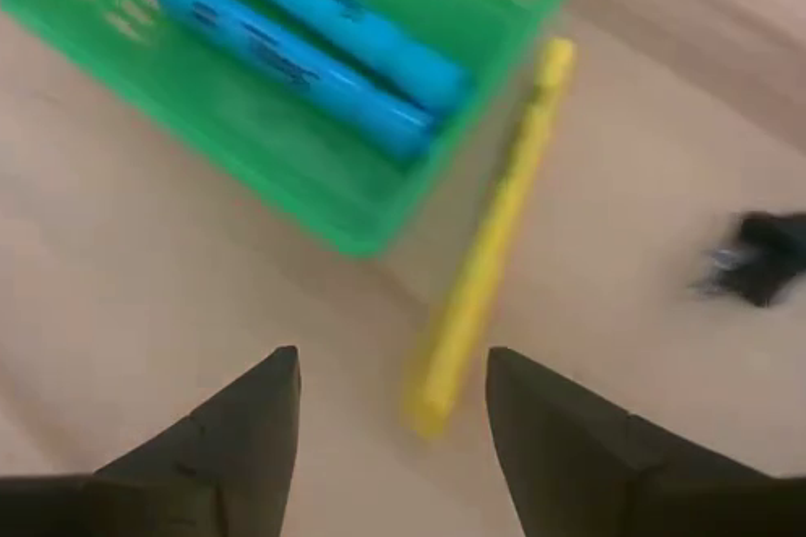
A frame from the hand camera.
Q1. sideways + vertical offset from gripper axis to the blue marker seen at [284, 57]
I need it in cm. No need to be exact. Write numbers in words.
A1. Three centimetres to the left; six centimetres up.

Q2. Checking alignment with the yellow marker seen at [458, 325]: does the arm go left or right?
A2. Right.

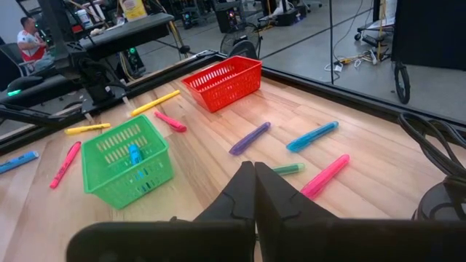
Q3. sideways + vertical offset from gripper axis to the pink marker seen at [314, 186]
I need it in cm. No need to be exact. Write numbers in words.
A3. Eight centimetres to the right; nine centimetres down.

